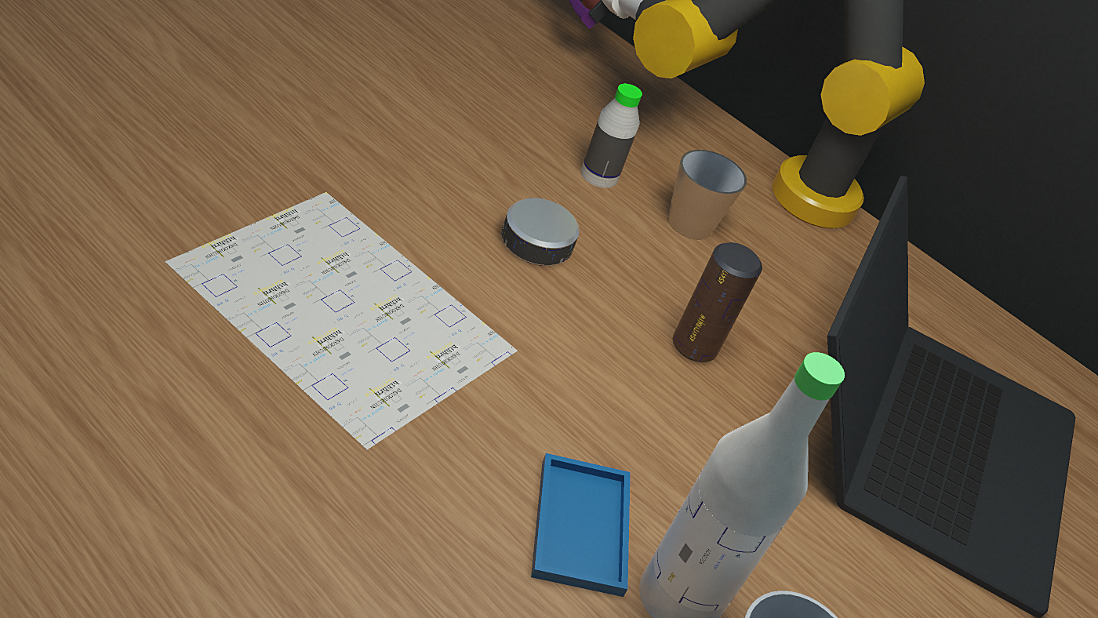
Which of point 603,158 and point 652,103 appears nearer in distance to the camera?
point 603,158

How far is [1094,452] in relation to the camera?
1.255m

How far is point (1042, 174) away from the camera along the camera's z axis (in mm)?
1427

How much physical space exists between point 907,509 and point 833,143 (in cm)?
50.2

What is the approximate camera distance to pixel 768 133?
168.7cm

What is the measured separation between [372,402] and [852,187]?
75.9cm

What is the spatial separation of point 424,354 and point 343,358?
8.2 cm

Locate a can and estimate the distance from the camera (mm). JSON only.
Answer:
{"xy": [717, 301], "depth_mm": 1127}

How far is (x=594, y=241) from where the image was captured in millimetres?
1295

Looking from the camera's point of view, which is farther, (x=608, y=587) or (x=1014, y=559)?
(x=1014, y=559)

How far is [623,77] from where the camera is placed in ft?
5.204

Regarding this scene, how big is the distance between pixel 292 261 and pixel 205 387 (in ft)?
0.632

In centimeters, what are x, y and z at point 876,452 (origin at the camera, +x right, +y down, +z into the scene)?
(34.2, 14.9, 114.4)

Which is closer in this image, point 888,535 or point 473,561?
point 473,561

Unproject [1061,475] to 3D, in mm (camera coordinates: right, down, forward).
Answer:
(558, 181, 1193)

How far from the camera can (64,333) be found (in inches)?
39.26

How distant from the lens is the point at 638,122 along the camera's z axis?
133.1 centimetres

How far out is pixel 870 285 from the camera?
1.093 m
